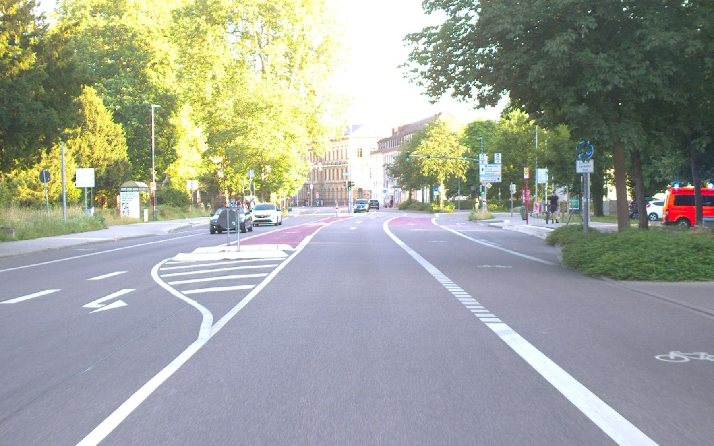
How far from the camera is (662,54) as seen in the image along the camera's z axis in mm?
29833

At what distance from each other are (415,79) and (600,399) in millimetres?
21016

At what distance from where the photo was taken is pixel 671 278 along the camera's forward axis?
2520 cm

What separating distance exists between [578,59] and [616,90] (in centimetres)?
205

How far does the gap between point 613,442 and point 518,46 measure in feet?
76.6

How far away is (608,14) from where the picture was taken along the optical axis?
104 ft

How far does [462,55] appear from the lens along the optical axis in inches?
1178

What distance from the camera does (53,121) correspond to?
43825 mm

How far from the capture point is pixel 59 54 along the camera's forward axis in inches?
1776

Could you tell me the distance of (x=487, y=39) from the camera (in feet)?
106

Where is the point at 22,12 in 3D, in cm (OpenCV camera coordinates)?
(-1111, -694, 4584)

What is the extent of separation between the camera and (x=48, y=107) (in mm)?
42785

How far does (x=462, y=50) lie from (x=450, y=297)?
1058 cm

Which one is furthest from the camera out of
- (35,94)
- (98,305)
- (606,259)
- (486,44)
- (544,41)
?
(35,94)

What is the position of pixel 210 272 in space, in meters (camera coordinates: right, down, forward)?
(-2.96, 0.99, 27.92)

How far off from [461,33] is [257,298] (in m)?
11.5

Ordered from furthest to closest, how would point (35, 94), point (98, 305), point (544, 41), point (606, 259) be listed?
point (35, 94) > point (544, 41) > point (606, 259) > point (98, 305)

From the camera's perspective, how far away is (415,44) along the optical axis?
1247 inches

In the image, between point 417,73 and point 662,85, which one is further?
point 417,73

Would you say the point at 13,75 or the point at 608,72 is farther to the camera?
the point at 13,75

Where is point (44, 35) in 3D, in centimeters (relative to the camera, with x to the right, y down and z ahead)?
(-1030, -614, 4553)

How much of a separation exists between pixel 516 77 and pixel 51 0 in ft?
73.0

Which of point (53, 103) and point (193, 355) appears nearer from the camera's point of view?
point (193, 355)
